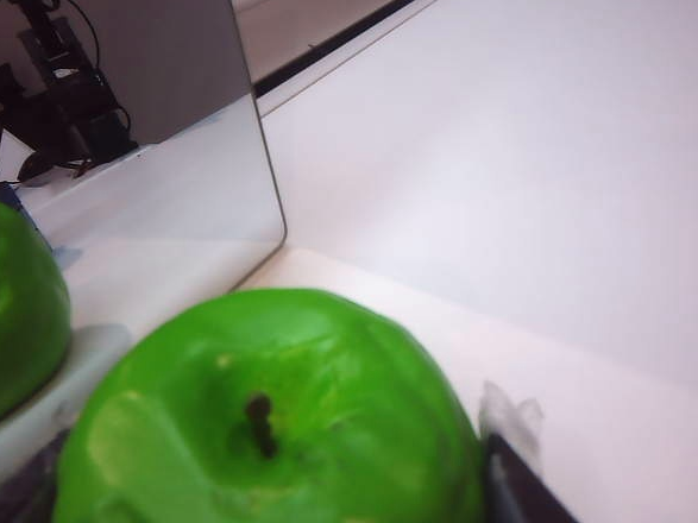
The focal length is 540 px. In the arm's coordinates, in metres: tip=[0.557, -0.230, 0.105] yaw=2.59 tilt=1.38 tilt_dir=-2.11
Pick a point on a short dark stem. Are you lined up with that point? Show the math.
Short dark stem: at (258, 408)
Where the gripper would land if it went straight down: (274, 455)
Gap right in the image ≈ -0.002 m
Gap up in the image ≈ 0.003 m
Image right, in the arm's axes = (cos(yaw), sin(yaw)) = (cos(2.59), sin(2.59)) = (-0.852, 0.524)
Image up, in the arm's axes = (-sin(yaw), cos(yaw)) = (-0.524, -0.852)
Move = gap right × image right + gap up × image up = -0.002 × (-0.852, 0.524) + 0.003 × (-0.524, -0.852) = (0.000, -0.004) m
Target = tip + move = (0.557, -0.230) + (0.000, -0.004) = (0.557, -0.234) m
Length of the move = √(0.000² + (-0.004)²) = 0.004 m
Lined up (within 0.02 m)? 0.004 < 0.02, so yes
